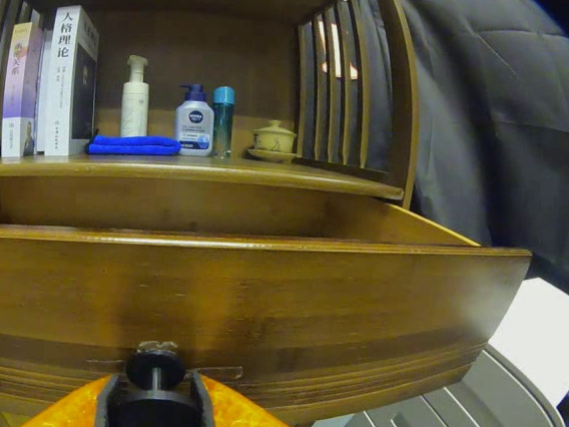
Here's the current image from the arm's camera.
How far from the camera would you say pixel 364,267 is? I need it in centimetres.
15 centimetres
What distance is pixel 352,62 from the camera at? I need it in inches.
19 inches
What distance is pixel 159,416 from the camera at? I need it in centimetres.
9 centimetres
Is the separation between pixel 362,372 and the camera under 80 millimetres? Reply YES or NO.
NO
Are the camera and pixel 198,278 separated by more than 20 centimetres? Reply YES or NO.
NO
